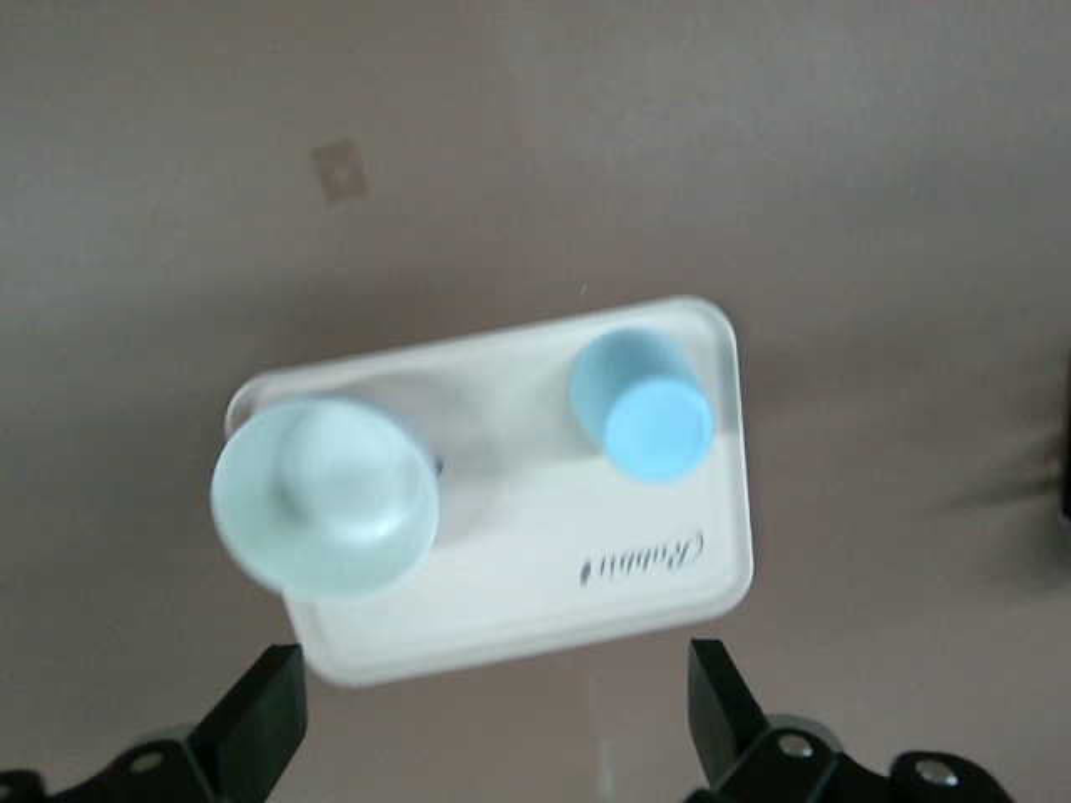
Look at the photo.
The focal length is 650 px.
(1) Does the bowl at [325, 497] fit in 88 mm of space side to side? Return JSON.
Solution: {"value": false}
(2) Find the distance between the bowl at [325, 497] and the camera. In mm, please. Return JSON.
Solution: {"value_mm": 394}
